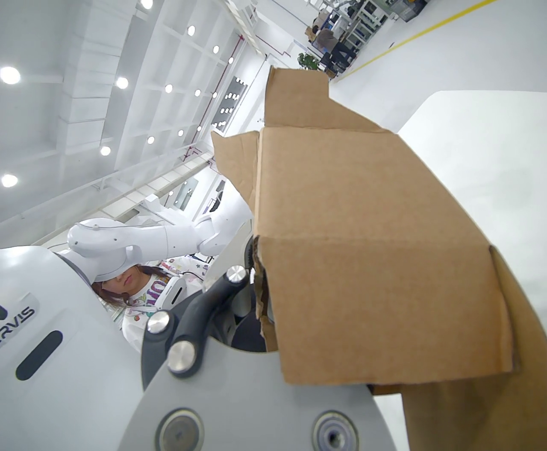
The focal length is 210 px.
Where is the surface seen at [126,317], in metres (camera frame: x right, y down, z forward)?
(-0.544, 0.399, 0.774)

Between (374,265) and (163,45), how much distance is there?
234.25 inches

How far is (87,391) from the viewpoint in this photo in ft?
0.899

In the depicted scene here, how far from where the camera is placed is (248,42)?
19.383 feet

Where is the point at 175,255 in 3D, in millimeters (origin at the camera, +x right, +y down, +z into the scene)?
(-234, 102, 528)

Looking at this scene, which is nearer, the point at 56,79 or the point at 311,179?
the point at 311,179

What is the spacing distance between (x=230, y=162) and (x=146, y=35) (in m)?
5.444

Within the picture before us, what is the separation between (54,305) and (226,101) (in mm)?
7238

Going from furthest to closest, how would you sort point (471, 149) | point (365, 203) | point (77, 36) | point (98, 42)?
point (98, 42) → point (77, 36) → point (471, 149) → point (365, 203)

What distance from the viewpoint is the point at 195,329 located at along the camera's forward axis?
0.206 ft

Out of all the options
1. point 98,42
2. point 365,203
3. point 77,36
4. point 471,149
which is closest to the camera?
point 365,203

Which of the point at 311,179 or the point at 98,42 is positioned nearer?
the point at 311,179

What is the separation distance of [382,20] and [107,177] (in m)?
6.785

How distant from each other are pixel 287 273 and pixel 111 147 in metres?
6.109

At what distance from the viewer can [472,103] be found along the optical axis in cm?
32.5

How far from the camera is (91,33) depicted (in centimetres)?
300.6

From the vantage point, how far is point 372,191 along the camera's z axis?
0.081 metres

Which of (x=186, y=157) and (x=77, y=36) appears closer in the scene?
(x=77, y=36)

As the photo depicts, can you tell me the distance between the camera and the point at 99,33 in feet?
10.220

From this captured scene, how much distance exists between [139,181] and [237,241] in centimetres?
696.0

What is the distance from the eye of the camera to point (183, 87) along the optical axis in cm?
543.6

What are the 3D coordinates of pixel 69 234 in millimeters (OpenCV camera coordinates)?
(-423, 40, 419)

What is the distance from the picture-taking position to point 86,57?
3.212m
